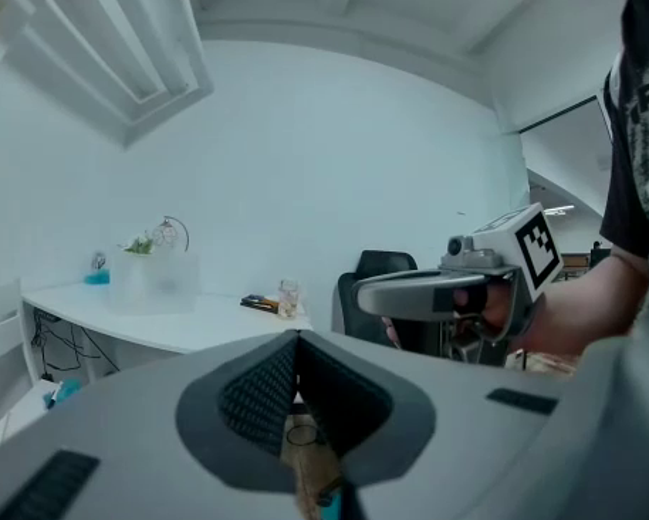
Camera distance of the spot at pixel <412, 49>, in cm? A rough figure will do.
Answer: About 127 centimeters from the camera.
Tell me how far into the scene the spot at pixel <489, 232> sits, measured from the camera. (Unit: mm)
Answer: Approximately 188 millimeters.
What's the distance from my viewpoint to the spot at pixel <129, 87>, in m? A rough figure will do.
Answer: I'd say 0.71 meters.
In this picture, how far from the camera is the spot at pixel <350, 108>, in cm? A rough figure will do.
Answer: That's 115 centimeters.
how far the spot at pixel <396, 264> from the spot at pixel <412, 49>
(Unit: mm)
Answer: Just about 1837 millimeters.
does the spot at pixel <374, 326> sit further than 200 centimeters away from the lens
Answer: Nope
